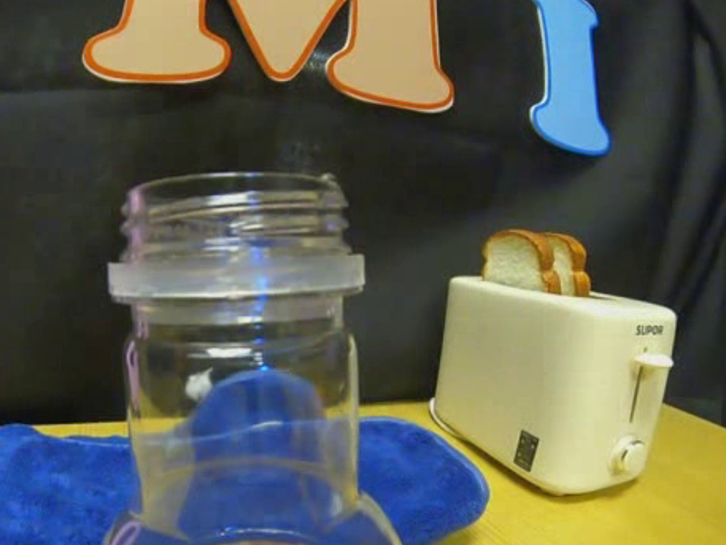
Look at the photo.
Please report the distance between the lens and the blue towel seen at (42, 520). (in cm)
=> It's about 18.5 centimeters away.
How far is the spot at (370, 88) from where the picture was taken? (in cm)
=> Close to 48.7 centimeters.
So how far is the spot at (272, 514) from the blue towel seen at (42, 520)? (in cm)
=> Straight line: 20.6 centimeters.
Distance to the spot at (424, 471) exceeds distance to the spot at (53, 529) by how much? (in cm)
=> Approximately 9.9 centimeters.
Distance from camera to the spot at (175, 377): does it exceed 3 centimeters? Yes or no?
=> Yes.
